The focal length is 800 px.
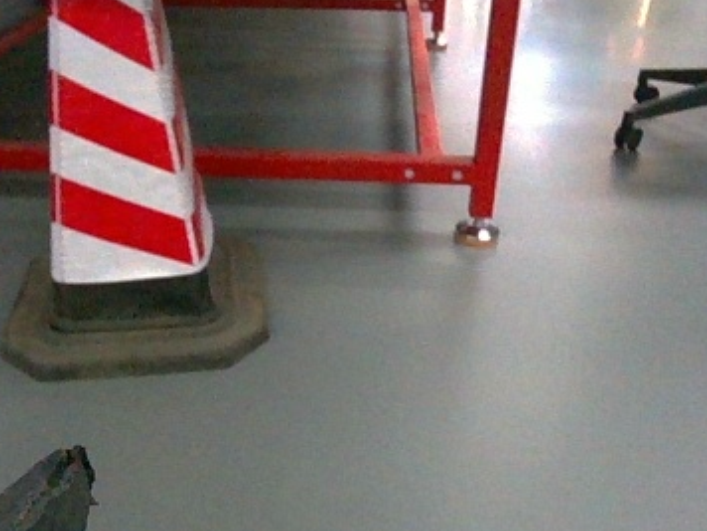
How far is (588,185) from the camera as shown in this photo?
1.668m

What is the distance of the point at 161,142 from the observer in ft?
3.329

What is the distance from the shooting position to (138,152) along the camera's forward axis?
1013 millimetres

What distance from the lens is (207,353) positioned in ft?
3.487

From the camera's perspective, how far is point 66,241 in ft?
3.406

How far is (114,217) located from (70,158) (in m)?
0.093

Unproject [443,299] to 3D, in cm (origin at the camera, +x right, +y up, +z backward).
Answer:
(13.9, -5.4, -124.4)

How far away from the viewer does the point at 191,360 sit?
1061 mm

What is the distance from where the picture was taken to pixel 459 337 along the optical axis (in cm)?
115.3

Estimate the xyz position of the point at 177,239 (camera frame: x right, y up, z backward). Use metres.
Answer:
(-0.237, 0.034, -1.064)

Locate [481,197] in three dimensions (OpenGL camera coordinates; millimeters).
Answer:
(219, 115, -1380)

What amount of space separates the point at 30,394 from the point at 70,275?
16.4cm

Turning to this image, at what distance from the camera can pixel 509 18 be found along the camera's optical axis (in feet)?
4.002

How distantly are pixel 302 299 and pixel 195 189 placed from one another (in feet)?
0.800

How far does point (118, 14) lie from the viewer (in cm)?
95.1

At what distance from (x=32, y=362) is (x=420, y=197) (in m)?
0.832
